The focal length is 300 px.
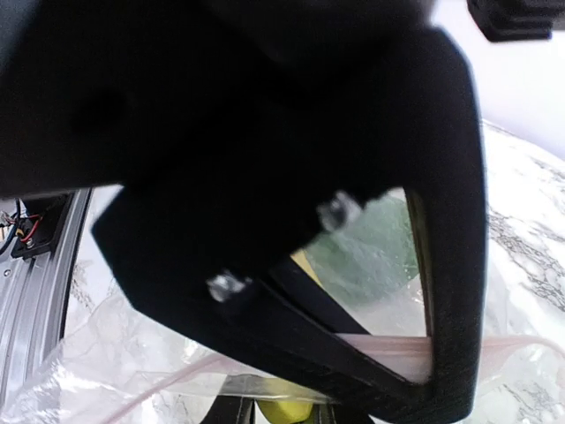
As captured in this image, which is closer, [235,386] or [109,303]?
[235,386]

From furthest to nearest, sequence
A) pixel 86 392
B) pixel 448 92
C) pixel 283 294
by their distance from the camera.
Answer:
pixel 86 392
pixel 283 294
pixel 448 92

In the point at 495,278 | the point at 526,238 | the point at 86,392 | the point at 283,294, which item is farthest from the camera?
the point at 526,238

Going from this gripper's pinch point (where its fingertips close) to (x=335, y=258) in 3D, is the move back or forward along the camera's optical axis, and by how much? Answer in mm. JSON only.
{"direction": "forward", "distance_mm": 150}

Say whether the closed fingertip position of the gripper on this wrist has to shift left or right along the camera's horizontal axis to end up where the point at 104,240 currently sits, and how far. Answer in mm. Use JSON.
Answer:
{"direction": "left", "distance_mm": 31}

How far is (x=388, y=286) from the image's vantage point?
0.702ft

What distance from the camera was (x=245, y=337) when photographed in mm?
49

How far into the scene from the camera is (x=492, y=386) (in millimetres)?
135

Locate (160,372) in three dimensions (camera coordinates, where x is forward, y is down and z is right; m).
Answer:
(0.177, 0.110, -0.078)

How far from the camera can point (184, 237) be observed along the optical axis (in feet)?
0.14

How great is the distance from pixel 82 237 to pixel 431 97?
0.36m

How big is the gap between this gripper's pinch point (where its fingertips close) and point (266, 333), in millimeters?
52

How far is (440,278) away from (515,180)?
0.40 metres

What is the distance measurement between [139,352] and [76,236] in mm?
182

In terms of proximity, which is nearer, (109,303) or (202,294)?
(202,294)

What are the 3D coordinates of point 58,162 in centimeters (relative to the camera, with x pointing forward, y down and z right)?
(3.0, -0.6, -2.6)

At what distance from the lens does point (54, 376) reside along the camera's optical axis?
162mm

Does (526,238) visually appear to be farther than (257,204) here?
Yes

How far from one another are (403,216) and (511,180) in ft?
0.64

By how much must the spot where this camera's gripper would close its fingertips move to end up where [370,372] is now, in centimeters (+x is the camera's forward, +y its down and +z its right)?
(-4.0, -1.9, 1.8)

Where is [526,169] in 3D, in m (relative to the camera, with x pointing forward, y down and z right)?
(0.335, -0.059, 0.365)

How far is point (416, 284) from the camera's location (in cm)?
21.1

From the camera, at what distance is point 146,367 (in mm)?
181

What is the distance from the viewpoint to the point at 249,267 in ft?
0.14

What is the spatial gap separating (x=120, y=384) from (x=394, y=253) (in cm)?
23.7

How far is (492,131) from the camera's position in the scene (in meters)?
0.44

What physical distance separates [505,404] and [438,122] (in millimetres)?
201
